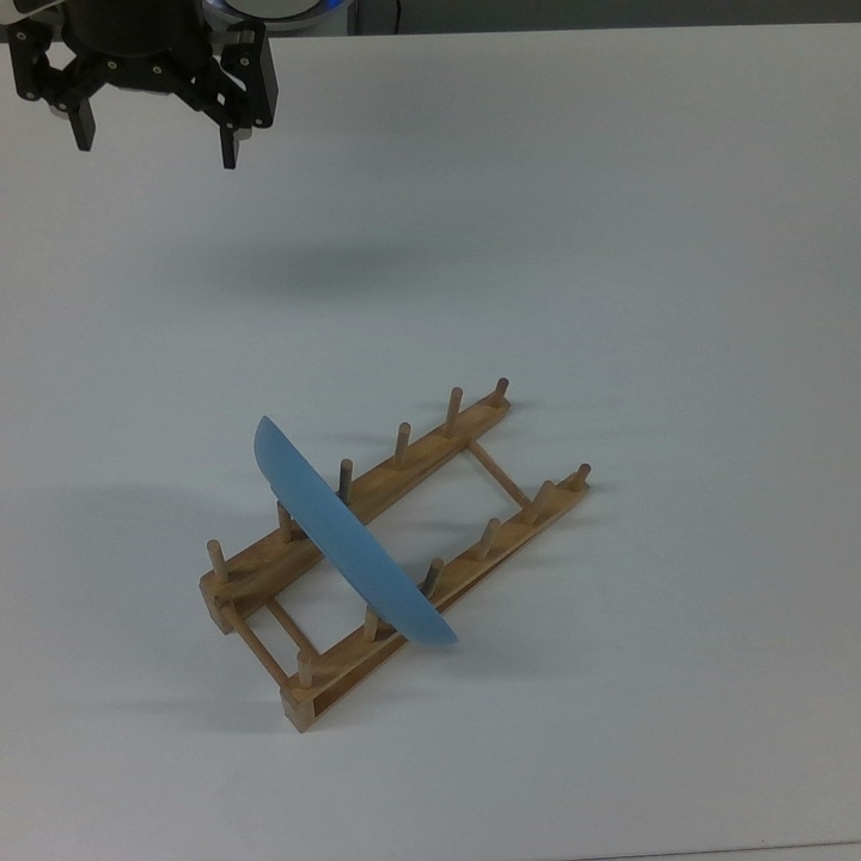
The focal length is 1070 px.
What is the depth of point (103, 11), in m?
0.54
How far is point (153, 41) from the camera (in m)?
0.56
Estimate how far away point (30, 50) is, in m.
0.60
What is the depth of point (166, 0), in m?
0.54
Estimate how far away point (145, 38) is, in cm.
55.5
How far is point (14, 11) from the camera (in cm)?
49.1
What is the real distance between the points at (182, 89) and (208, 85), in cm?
2.0
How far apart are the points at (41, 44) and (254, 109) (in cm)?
12.4
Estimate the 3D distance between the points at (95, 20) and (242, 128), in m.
0.13
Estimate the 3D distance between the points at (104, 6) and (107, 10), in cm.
0.2
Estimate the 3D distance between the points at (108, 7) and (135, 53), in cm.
3.1
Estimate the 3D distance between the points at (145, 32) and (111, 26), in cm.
1.7
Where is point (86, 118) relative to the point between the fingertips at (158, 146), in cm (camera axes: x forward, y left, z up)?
-1.6, 4.2, 1.3
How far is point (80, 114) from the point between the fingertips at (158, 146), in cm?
5.3
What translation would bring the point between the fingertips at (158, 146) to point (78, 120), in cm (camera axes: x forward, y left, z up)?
-3.1, 4.3, 0.8
